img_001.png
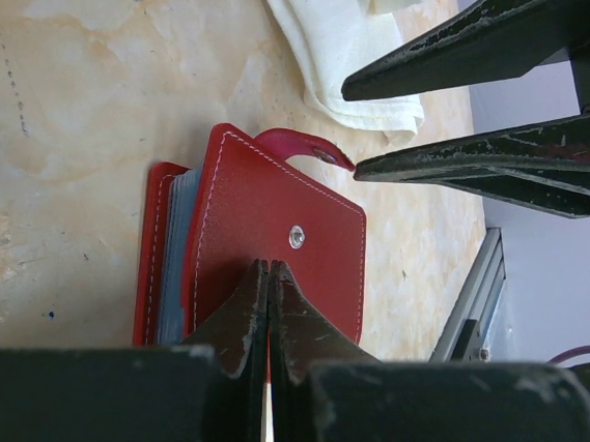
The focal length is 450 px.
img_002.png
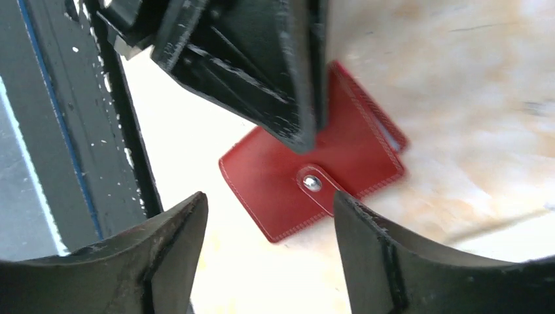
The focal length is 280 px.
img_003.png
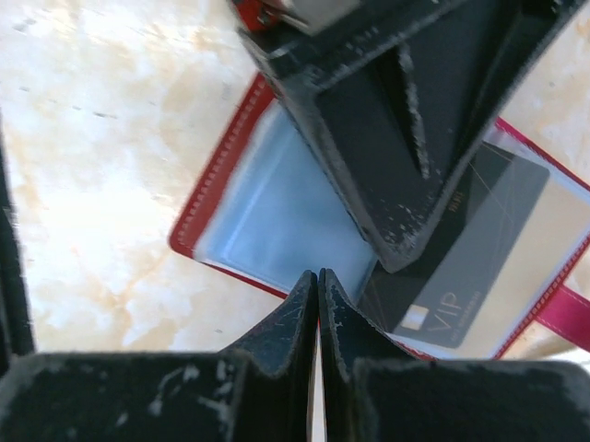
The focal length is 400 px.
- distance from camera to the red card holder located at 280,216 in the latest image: 14.6 cm.
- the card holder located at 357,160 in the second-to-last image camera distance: 16.9 cm.
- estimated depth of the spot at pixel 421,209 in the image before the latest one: 18.3 cm.
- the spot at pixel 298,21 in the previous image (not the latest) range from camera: 10.1 cm.
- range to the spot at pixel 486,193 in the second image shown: 17.0 cm.
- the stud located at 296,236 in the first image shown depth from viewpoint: 16.6 cm.
